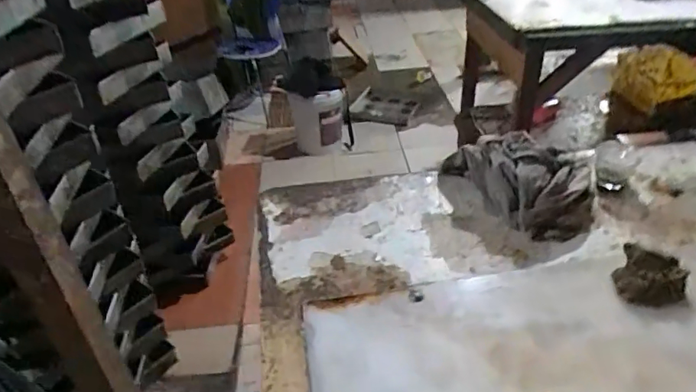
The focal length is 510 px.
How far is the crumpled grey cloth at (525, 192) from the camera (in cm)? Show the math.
Edges: (439, 169), (591, 211)
Physical span ≈ 28.1 cm
Span in the image = sqrt((591 - 439)^2 + (211 - 169)^2) = 158 px
Depth = focal length * physical span / span in the image = 510 * 28.1 / 158 = 90.7 cm
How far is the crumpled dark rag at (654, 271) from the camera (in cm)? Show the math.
Edges: (611, 274), (689, 274)
Physical span ≈ 11.3 cm
Span in the image = 689 - 611 = 78 px
Depth = focal length * physical span / span in the image = 510 * 11.3 / 78 = 73.9 cm
